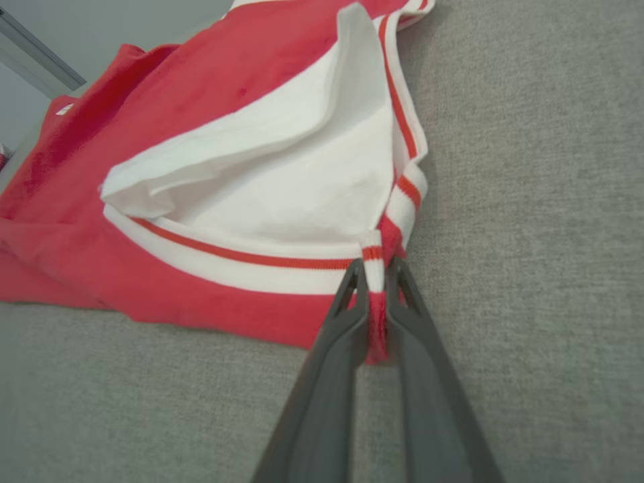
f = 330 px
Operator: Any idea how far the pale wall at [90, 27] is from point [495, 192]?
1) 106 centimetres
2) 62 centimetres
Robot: 1
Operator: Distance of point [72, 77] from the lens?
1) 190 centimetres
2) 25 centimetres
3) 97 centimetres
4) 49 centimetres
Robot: 3
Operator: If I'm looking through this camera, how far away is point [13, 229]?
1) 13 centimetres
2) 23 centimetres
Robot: 2
